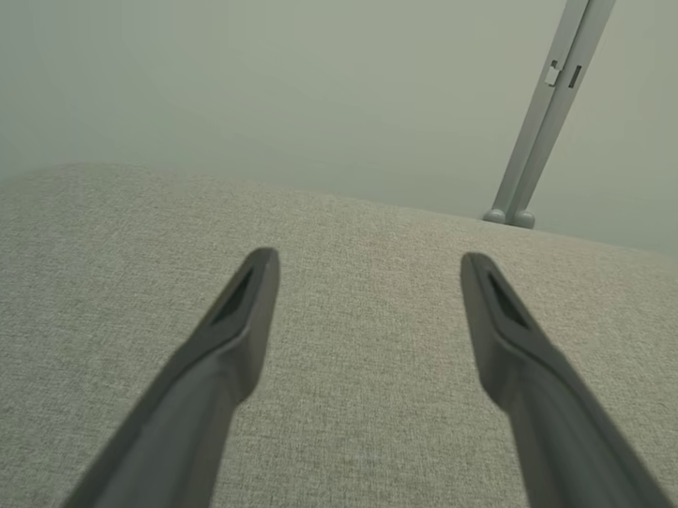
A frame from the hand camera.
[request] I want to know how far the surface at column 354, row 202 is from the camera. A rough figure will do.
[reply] Maybe 438 millimeters.
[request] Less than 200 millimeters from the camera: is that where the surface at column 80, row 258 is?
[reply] No
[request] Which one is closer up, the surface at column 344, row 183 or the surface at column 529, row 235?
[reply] The surface at column 529, row 235, it seems.
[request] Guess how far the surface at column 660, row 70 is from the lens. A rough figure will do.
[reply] Approximately 631 millimeters.
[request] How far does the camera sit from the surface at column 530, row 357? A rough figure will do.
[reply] About 81 millimeters from the camera.
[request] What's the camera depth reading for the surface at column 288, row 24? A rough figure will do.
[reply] Maybe 627 millimeters.
